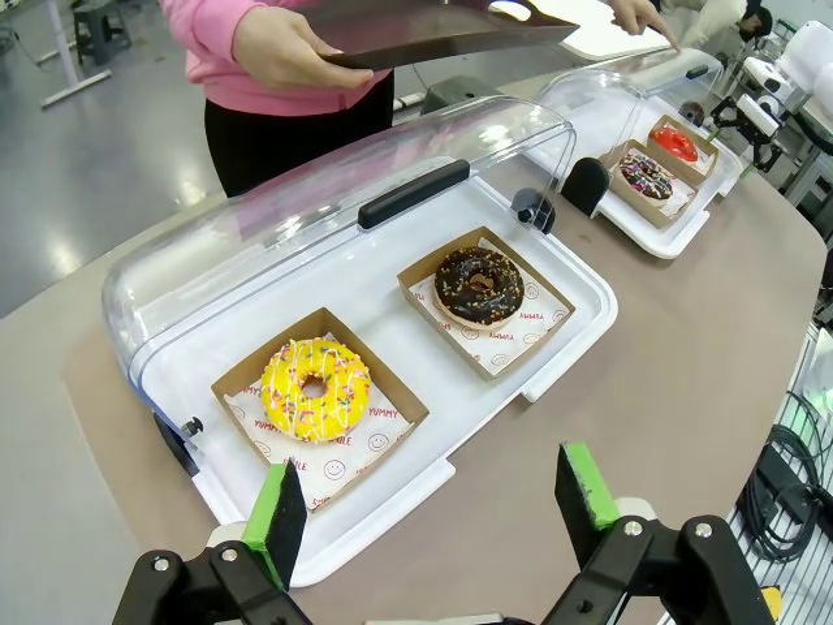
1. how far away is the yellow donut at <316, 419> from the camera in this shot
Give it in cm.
roughly 37.8 cm
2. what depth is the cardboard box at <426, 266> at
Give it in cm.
roughly 48.6 cm
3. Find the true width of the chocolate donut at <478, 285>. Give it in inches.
roughly 3.6 in
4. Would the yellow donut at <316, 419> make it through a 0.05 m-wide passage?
no
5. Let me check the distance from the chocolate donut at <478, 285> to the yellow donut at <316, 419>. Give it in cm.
roughly 21.2 cm
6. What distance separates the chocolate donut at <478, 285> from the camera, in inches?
roughly 18.8 in
